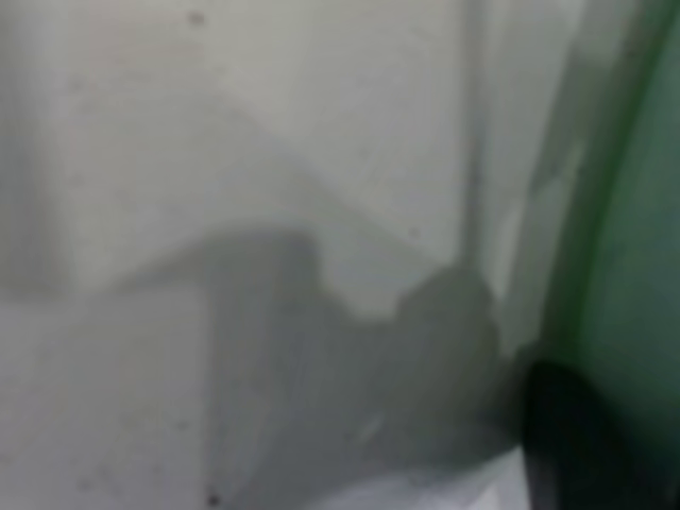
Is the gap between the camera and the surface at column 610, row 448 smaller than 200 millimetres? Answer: Yes
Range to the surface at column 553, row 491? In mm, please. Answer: 90
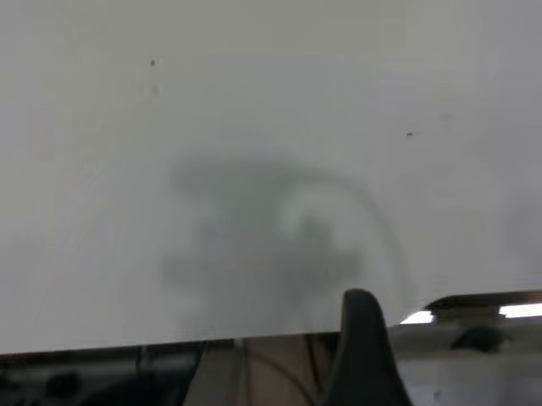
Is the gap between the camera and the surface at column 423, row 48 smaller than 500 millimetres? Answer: Yes
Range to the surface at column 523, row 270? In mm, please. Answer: 429
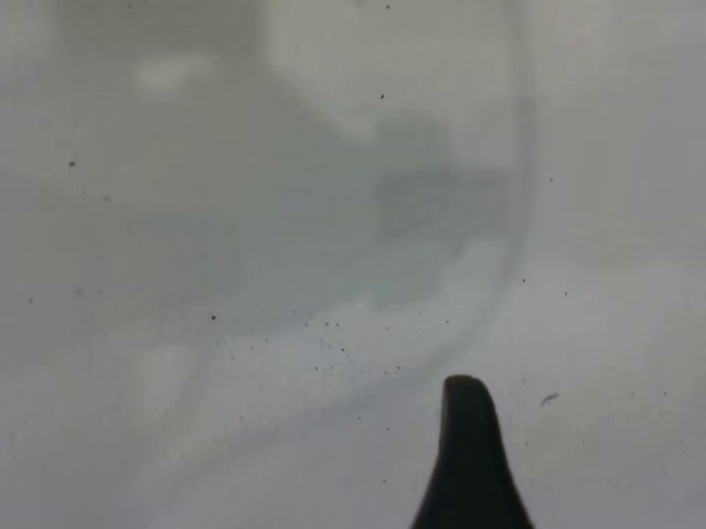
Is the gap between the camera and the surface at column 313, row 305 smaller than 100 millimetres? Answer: No
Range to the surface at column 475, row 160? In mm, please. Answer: 201
